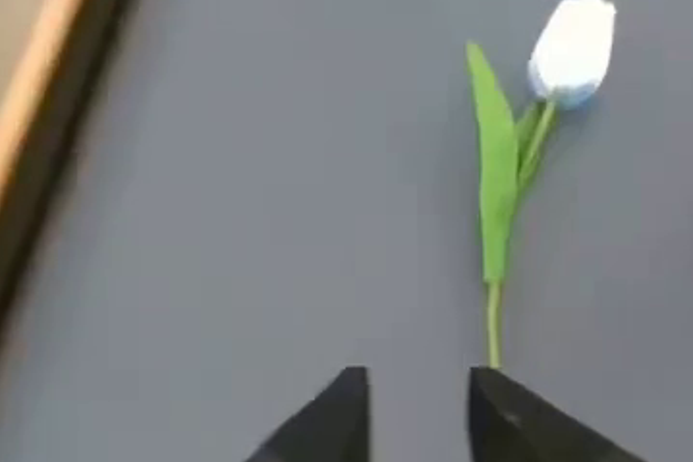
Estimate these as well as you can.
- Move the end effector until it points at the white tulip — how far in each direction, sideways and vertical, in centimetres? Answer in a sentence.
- I'd say 9.1 cm to the right and 6.3 cm up.
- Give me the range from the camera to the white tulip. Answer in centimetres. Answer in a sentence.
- The camera is 30.4 cm from the white tulip.
